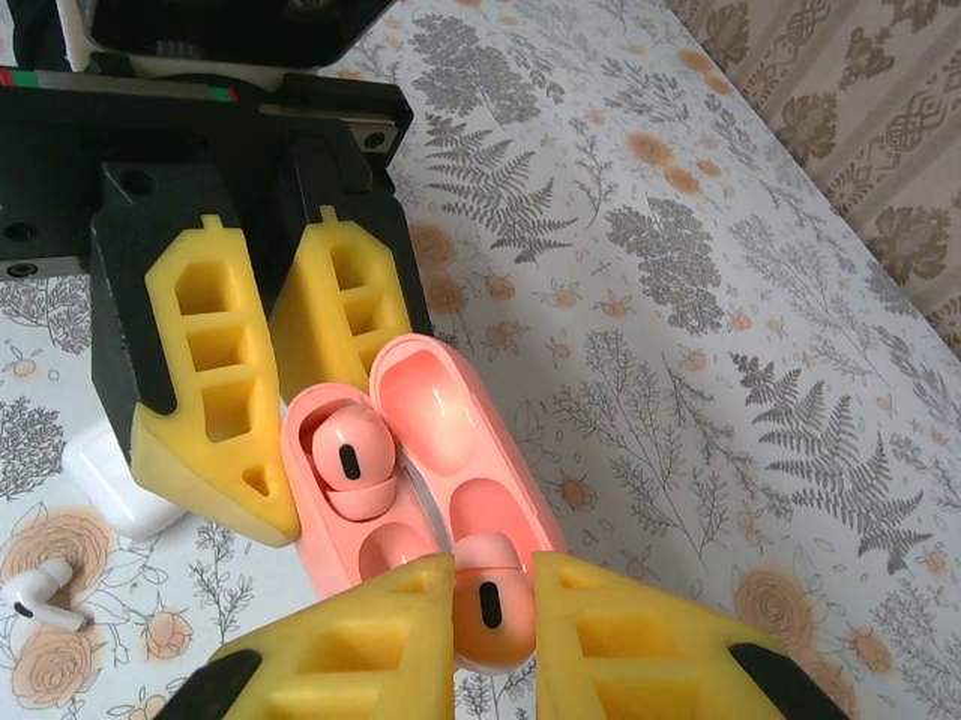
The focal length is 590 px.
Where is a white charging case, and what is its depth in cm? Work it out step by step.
Position in the image: (138, 513)
Opposite edges: (76, 435), (159, 531)
Size in the image = √((159 - 76)² + (531 - 435)²) = 127 px
True size ≈ 5.7 cm
Depth = focal length × true size / size in the image = 590 × 5.7 / 127 = 26.5 cm
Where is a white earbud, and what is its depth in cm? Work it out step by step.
Position in the image: (27, 591)
Opposite edges: (30, 570), (56, 626)
Size in the image = √((56 - 30)² + (626 - 570)²) = 62 px
True size ≈ 2.4 cm
Depth = focal length × true size / size in the image = 590 × 2.4 / 62 = 22.8 cm
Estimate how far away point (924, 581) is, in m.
0.335
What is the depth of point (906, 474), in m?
0.375
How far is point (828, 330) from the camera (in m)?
0.430
